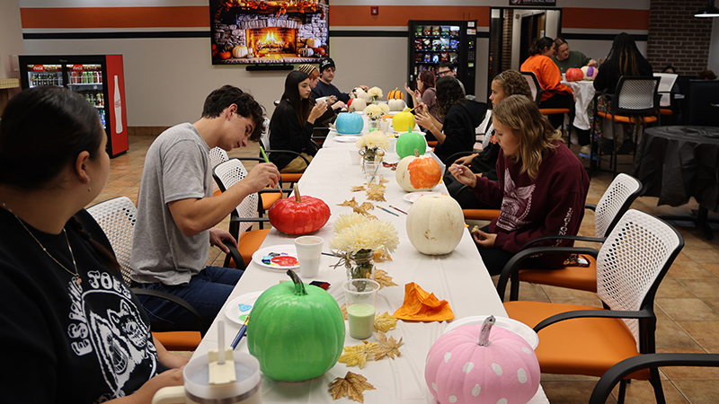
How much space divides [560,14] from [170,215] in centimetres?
973

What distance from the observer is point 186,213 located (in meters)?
2.05

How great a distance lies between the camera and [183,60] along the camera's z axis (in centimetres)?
1010

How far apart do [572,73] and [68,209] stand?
7625 millimetres

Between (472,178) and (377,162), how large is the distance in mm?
644

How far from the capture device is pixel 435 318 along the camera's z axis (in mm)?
1547

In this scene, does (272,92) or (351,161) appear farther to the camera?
(272,92)

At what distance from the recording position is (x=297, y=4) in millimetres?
9773

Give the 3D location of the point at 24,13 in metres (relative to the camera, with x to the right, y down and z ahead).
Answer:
(-5.90, -3.33, 9.94)

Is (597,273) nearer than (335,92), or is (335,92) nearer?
(597,273)

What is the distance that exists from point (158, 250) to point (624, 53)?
6.30 metres

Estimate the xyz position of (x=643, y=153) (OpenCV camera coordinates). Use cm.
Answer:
(248, -43, 493)

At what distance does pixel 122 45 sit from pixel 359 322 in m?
10.1

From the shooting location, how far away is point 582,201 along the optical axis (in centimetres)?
249

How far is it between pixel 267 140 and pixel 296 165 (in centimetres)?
39

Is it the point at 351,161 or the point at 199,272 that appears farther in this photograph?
the point at 351,161

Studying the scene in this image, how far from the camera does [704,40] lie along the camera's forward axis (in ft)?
34.1

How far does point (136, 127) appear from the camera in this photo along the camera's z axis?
1039cm

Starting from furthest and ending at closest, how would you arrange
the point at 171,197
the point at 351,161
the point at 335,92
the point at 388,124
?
the point at 335,92 → the point at 388,124 → the point at 351,161 → the point at 171,197

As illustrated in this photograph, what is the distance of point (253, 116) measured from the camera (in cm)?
237

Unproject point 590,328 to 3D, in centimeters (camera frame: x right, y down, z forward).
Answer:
(84, 46, 205)

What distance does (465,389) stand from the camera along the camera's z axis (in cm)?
110

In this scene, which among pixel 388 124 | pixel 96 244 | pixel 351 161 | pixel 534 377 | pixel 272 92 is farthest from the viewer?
pixel 272 92
